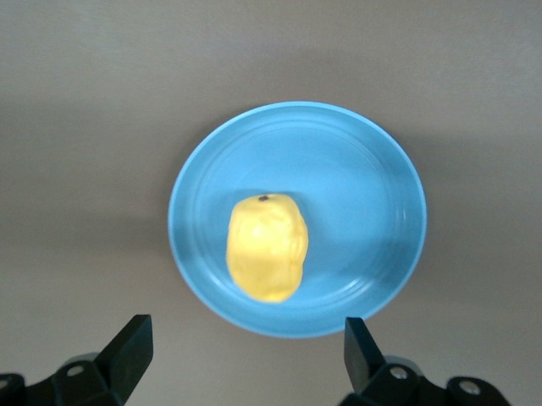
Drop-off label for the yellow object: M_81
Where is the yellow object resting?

On the blue plate

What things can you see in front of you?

I can see a blue plate, a yellow lumpy object, a plain grey surface and two black gripper fingers.

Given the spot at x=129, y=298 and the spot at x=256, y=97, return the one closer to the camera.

the spot at x=256, y=97

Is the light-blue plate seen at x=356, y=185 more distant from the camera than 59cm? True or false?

false

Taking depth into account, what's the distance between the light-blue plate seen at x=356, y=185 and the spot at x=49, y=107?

Somewhere around 24.5cm.

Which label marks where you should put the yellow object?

The yellow object should go to M_81.

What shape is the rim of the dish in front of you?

Round

